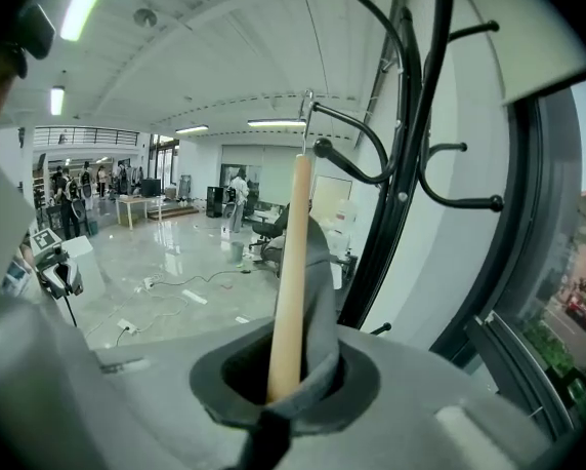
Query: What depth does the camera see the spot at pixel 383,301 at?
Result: Relative to the camera, the spot at pixel 383,301 sits at a depth of 54.4 centimeters.
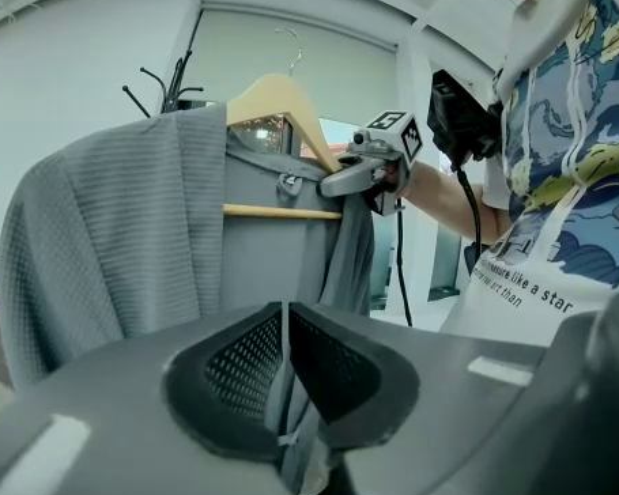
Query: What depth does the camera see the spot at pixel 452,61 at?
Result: Relative to the camera, the spot at pixel 452,61 sits at a depth of 116.7 centimeters.
